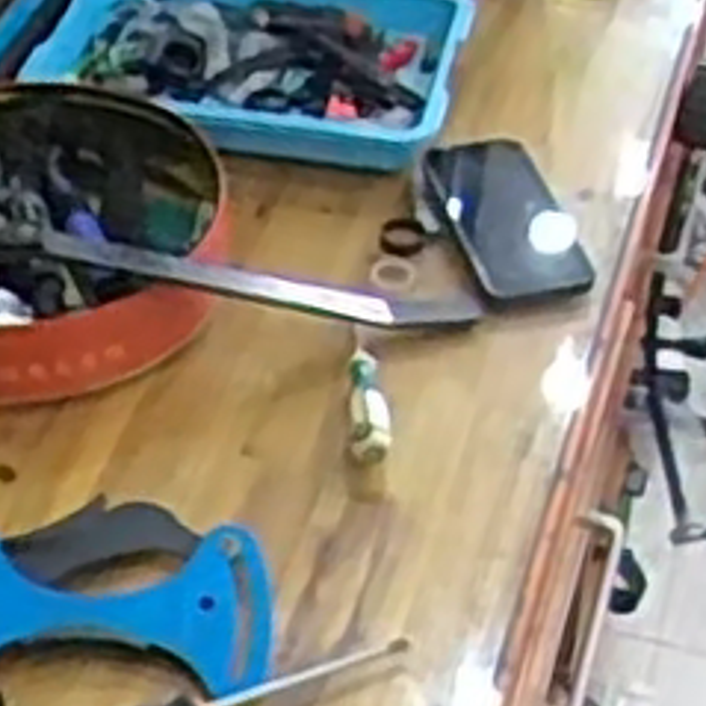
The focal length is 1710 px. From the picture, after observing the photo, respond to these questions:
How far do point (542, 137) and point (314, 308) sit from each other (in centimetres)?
43.2

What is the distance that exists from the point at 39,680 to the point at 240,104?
1.849 feet

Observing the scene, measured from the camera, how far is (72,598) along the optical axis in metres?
0.935

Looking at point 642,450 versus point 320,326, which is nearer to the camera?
point 320,326

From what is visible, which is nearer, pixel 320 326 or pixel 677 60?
pixel 320 326

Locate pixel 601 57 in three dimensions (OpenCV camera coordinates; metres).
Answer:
(0.217, -0.259, 1.512)

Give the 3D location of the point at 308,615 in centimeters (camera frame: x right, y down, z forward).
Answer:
(-2.5, 14.8, 96.9)

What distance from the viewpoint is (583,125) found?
58.62 inches

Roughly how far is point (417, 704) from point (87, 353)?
12.46 inches

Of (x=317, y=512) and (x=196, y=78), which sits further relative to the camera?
(x=196, y=78)

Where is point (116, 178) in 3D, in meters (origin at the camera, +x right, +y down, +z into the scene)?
(-0.176, -0.130, 1.262)

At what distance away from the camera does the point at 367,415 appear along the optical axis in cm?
105.6

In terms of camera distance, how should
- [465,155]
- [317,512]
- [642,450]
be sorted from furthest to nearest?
[642,450]
[465,155]
[317,512]

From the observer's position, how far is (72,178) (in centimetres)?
126.4

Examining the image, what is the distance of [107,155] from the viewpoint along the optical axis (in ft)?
4.155

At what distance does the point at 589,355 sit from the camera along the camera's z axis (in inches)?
45.25

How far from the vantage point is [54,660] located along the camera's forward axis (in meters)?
0.917

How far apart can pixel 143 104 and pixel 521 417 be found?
39.5 centimetres

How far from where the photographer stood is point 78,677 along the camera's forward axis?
3.015ft

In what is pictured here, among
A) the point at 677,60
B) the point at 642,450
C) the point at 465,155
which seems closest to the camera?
the point at 465,155

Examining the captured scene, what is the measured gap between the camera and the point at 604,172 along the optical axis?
150.2 cm

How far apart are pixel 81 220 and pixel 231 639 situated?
0.371m

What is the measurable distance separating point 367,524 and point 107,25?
1.898ft
